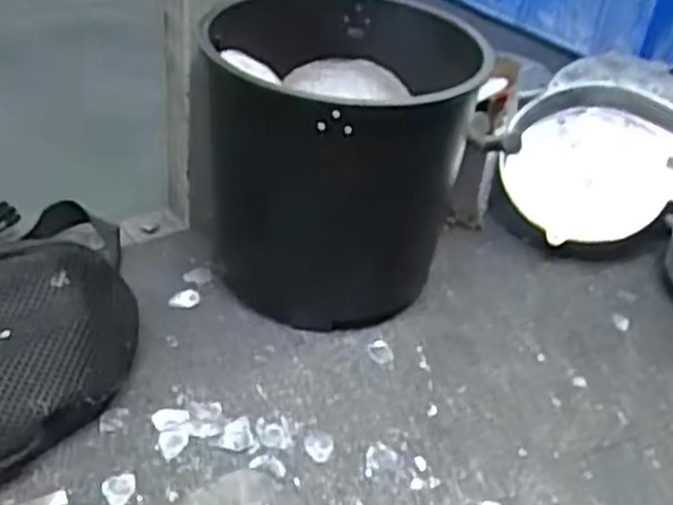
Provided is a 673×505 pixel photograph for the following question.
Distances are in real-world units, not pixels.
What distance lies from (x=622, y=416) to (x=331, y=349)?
19.2cm

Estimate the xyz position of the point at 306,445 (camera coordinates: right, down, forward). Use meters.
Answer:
(-0.018, 0.113, 0.465)

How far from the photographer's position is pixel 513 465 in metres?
0.466

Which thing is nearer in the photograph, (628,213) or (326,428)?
(326,428)

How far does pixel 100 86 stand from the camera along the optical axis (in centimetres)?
101.3

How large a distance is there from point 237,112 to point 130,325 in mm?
151

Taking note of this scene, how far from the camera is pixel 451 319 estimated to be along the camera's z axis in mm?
572

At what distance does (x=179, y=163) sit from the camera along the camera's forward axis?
0.641m

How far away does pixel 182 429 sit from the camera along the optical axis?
468 mm

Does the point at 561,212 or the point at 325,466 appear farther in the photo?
the point at 561,212

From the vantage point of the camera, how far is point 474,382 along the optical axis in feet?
1.711

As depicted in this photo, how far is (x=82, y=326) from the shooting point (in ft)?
1.513

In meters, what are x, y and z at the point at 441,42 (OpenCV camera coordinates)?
(0.074, -0.148, 0.568)

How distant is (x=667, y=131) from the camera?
721 millimetres

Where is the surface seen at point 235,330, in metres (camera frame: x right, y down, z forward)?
(-0.069, 0.054, 0.545)

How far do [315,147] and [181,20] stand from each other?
167 millimetres

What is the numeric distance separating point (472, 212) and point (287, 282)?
7.46 inches

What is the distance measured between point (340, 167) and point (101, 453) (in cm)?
21.6

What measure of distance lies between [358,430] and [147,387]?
133 mm

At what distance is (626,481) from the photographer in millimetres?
467

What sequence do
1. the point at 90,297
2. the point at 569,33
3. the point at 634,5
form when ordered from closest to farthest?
the point at 90,297, the point at 634,5, the point at 569,33

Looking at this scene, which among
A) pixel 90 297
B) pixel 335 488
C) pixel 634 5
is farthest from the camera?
pixel 634 5

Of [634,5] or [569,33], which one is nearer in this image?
[634,5]
